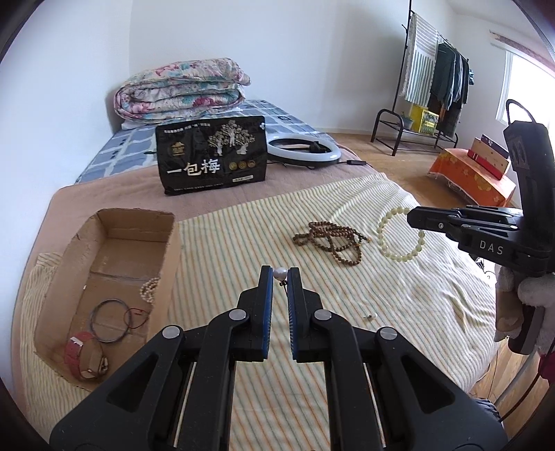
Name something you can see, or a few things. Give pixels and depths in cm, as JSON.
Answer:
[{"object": "pearl earring", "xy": [279, 274], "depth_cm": 11.6}, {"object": "cardboard box", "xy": [104, 277], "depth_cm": 23.6}]

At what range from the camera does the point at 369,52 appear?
1461mm

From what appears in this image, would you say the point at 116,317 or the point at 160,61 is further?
the point at 160,61

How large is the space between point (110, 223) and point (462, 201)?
203.0cm

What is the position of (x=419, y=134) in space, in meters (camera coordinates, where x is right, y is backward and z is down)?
(1.462, -1.737, -0.873)

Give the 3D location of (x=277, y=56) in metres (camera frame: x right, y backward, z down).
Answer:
(-0.007, -1.309, -1.261)

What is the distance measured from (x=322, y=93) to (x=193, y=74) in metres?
1.229

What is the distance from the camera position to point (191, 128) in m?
0.377

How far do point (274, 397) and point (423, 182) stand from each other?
67.62 inches

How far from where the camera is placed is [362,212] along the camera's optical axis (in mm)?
424

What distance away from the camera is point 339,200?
446mm

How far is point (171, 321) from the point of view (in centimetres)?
22.0

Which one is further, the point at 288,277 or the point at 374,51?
the point at 374,51

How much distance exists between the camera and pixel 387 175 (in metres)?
1.362

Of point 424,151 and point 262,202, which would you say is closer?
point 262,202

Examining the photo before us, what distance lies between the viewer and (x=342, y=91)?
5.554ft

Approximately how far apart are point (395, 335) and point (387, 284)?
270 millimetres

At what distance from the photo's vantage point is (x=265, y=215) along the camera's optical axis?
1.278 feet
